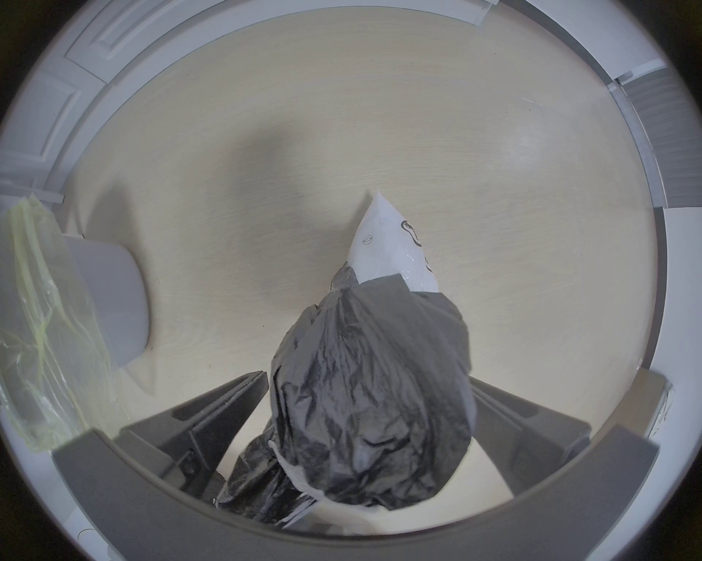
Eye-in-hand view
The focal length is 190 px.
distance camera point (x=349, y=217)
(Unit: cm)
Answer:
The depth is 18 cm.
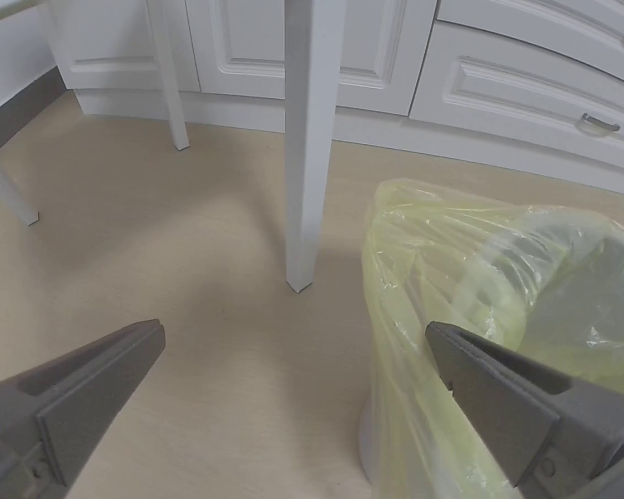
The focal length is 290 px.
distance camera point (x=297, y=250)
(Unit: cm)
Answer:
The depth is 29 cm.
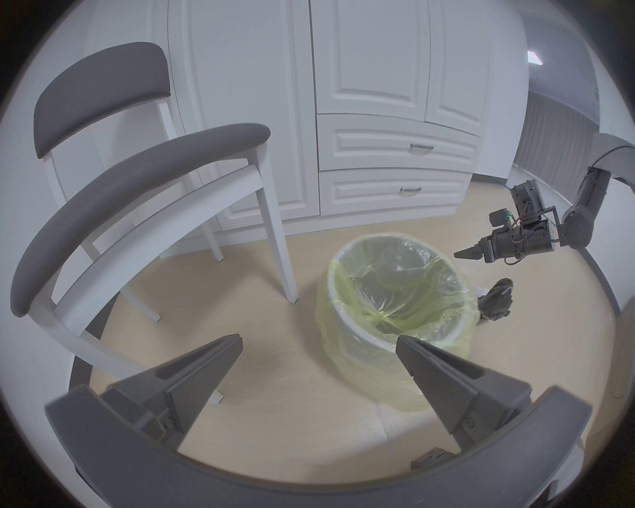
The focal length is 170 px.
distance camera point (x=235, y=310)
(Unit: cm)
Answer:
The depth is 48 cm.
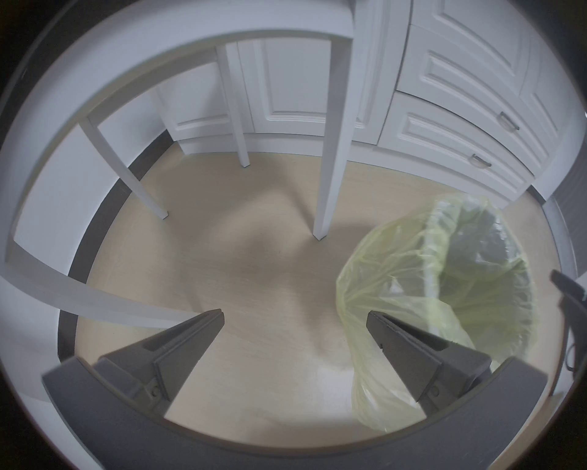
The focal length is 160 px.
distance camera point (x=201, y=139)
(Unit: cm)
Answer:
The depth is 52 cm.
